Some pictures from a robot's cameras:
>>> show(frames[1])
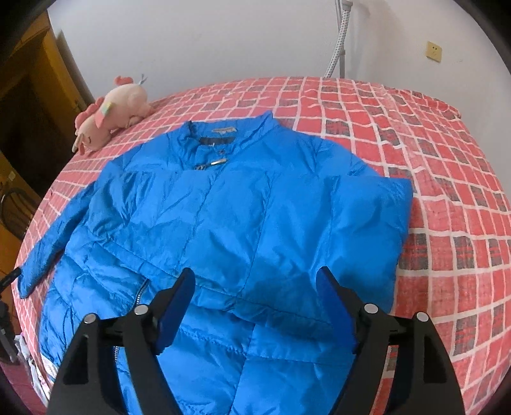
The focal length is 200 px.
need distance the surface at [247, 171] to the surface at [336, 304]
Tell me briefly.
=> Roughly 18.5cm in a straight line.
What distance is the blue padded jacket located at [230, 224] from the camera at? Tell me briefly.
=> 19.4cm from the camera.
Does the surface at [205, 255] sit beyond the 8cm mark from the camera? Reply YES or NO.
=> YES
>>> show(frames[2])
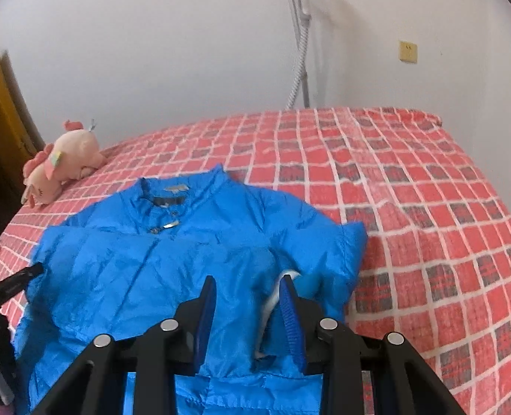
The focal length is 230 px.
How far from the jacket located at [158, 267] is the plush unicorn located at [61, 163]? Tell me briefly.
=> They're about 55.2cm apart.
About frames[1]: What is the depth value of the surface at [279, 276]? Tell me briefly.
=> Its depth is about 16.2cm.
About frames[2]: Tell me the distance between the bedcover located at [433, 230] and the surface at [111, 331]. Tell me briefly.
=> They're about 38.9cm apart.
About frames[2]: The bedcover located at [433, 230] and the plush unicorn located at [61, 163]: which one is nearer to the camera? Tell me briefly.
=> The nearer one is the bedcover.
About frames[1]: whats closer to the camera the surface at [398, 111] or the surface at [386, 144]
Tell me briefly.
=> The surface at [386, 144], by the look of it.
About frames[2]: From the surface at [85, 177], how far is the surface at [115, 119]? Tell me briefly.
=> About 67.9cm.
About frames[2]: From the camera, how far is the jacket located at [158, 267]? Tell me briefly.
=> 21.3cm, roughly.
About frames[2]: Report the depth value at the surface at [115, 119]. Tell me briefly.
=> Roughly 103.1cm.
